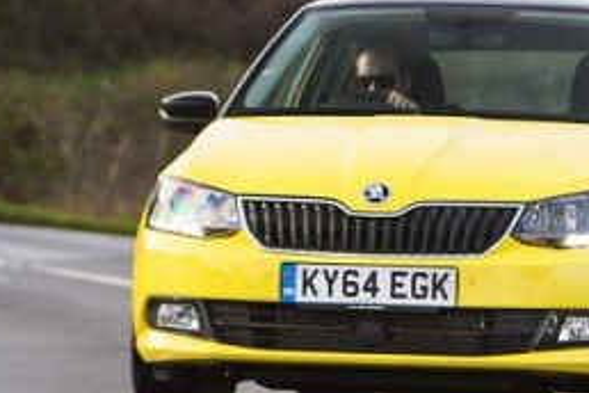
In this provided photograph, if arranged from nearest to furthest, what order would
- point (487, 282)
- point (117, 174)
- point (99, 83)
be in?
point (487, 282)
point (117, 174)
point (99, 83)

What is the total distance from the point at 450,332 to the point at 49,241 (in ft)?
111

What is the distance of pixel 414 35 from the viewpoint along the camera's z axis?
12.7 metres

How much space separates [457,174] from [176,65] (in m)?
51.6

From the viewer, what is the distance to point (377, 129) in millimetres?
11730

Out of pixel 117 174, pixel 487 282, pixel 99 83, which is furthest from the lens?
pixel 99 83

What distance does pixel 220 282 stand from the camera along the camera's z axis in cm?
1126

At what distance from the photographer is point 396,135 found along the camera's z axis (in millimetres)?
11618

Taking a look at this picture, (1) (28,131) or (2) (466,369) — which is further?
(1) (28,131)

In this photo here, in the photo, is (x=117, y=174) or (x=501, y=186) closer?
(x=501, y=186)

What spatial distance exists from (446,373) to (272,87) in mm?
1886

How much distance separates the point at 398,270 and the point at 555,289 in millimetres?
601

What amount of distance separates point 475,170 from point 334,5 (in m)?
1.86

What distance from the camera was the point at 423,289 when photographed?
437 inches

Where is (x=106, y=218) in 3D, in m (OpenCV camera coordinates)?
(-3.33, 0.38, 52.58)

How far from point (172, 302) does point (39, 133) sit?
1797 inches

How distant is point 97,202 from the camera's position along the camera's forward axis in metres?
54.0

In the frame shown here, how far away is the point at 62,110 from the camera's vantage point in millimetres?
57283

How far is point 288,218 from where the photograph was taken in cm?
1123

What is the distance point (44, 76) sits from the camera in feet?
251

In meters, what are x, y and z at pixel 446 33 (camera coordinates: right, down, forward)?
(0.65, -0.70, 12.62)

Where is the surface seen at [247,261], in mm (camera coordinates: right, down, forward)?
(-176, 246, 11207)

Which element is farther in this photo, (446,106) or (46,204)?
(46,204)
